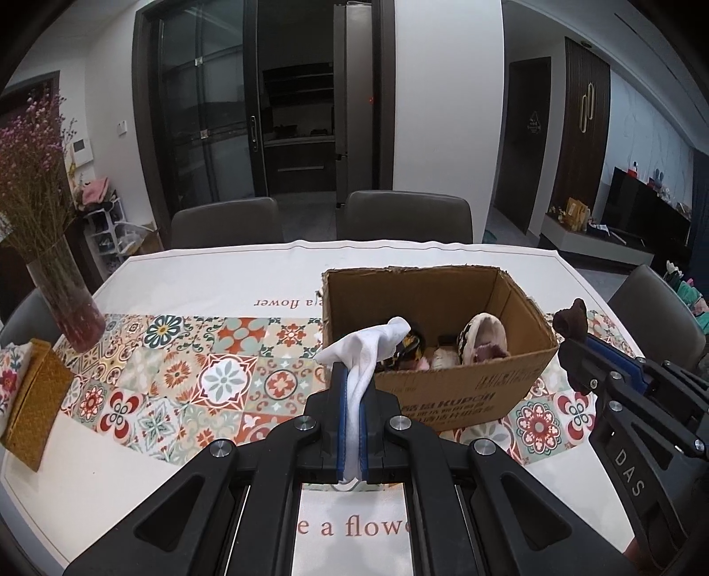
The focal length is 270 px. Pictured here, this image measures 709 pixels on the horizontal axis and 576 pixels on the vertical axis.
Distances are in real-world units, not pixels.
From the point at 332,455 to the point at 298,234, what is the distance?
249.0cm

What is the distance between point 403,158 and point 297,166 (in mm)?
2285

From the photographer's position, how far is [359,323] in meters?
0.367

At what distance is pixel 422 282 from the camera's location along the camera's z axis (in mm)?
331

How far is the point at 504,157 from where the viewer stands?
9.319ft

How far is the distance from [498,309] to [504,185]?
3525 millimetres

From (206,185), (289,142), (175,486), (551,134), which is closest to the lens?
(175,486)

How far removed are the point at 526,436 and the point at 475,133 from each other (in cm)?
145.3

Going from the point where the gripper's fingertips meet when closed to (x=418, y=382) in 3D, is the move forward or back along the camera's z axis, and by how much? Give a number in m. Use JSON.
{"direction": "forward", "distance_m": 0.085}

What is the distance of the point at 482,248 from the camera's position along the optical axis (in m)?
0.696

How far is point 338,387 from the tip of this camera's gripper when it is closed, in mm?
35

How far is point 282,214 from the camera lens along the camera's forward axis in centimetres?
283.2

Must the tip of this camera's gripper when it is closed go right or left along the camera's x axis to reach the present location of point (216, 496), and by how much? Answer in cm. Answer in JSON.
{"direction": "left", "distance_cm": 3.0}

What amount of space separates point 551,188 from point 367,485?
9.606 ft

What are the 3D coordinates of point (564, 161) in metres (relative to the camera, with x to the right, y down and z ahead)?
(2.019, -1.330, 1.724)

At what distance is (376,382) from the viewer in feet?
0.697

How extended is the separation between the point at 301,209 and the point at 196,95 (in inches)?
74.52

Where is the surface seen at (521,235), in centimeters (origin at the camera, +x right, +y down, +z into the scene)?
(192.2, -75.3, 259.1)

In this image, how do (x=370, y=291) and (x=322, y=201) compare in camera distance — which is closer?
(x=370, y=291)

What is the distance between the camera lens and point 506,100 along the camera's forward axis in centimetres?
243.9

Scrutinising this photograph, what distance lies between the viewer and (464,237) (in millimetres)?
731

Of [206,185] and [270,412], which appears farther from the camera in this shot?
[206,185]

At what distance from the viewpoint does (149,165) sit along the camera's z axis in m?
1.255

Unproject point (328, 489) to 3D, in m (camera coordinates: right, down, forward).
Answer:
(-0.026, 0.214, 0.256)

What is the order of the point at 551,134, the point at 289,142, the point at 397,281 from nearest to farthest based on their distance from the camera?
the point at 397,281 → the point at 551,134 → the point at 289,142

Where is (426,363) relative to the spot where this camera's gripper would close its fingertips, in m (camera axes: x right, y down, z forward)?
(0.094, 0.044, 0.197)

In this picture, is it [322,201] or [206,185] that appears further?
[322,201]
